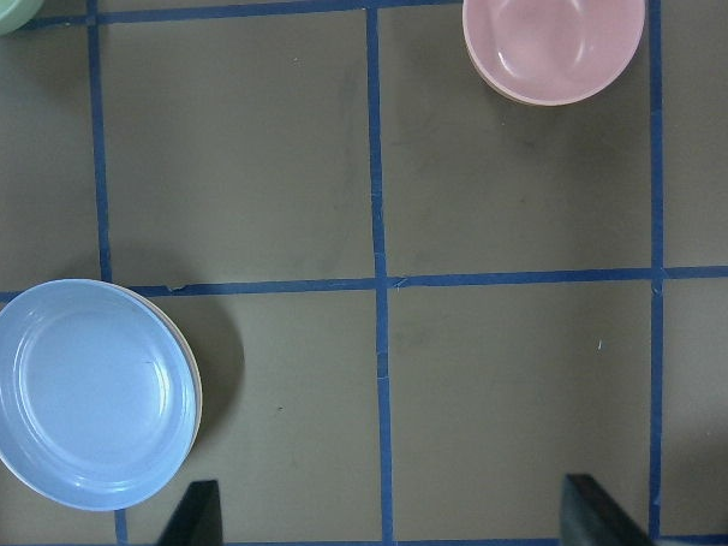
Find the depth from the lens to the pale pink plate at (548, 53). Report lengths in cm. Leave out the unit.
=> 46.8
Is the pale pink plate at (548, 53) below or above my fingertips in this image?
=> above
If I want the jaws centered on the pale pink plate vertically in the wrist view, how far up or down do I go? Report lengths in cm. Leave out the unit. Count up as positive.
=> +21.9
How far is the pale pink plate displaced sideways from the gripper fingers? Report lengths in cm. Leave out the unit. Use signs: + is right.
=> +15.7
